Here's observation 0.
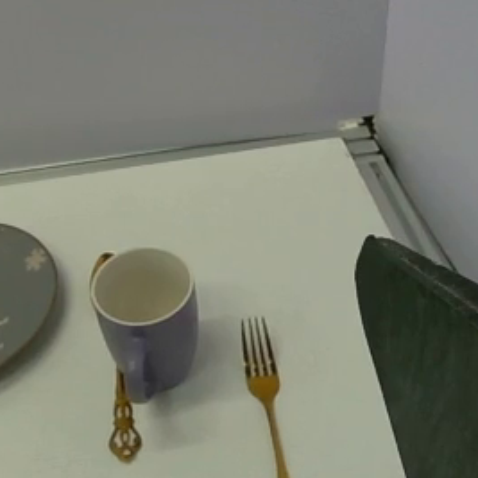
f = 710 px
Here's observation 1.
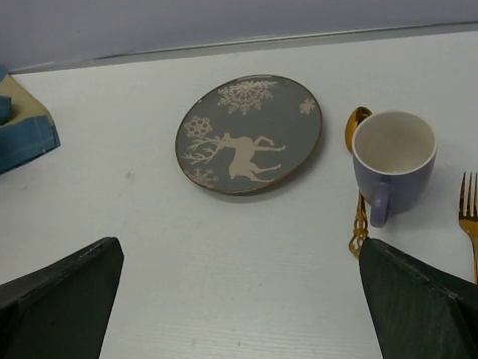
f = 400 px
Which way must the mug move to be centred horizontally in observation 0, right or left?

right

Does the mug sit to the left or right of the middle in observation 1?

right

